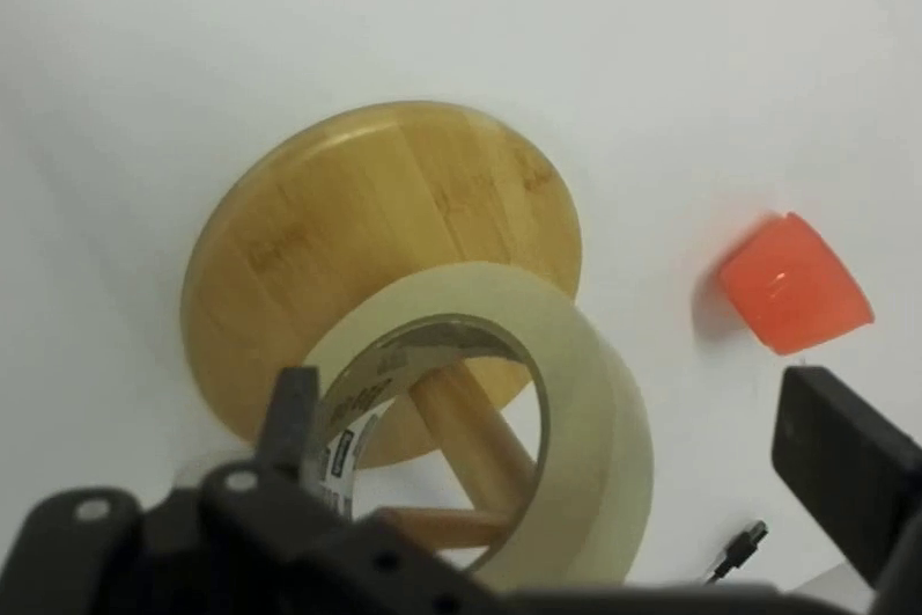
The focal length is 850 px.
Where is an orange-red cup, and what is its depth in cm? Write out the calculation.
Position in the image: (786, 282)
Edge pixels: (751, 235), (829, 340)
Apparent size = √((829 − 751)² + (340 − 235)²) = 131 px
Actual size ≈ 5.5 cm
Distance = focal length × actual size / apparent size = 850 × 5.5 / 131 = 35.7 cm
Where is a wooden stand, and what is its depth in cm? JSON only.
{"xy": [405, 189], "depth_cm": 30.3}
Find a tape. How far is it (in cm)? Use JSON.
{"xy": [462, 310], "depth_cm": 23.3}
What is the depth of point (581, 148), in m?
0.33
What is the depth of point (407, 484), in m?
0.41
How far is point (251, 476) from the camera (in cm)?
11.6
